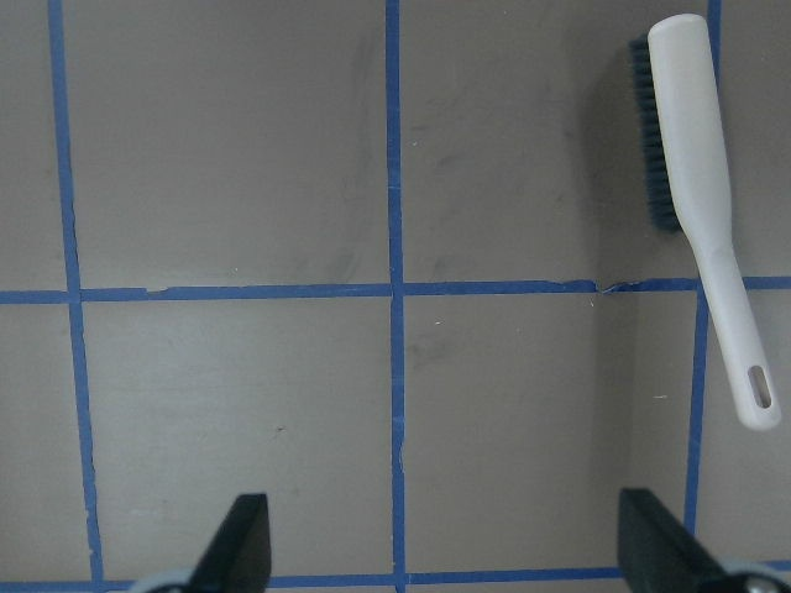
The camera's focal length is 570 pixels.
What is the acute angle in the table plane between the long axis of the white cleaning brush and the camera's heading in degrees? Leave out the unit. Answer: 9
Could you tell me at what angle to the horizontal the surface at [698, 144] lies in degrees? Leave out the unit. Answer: 6
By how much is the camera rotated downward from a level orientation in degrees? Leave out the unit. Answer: 82
